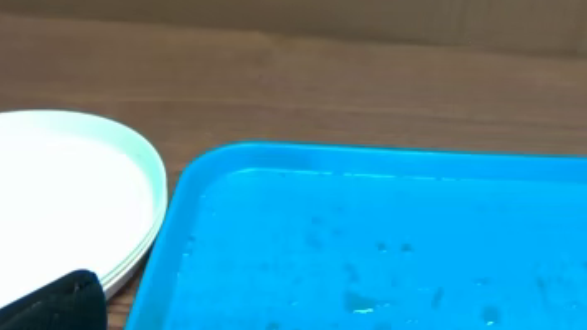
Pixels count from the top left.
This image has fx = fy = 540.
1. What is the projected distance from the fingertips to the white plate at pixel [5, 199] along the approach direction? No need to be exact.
0.20 metres
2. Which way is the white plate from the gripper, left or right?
Left
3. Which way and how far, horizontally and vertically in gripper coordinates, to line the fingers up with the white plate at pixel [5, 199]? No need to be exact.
Left: 0.22 metres and down: 0.12 metres
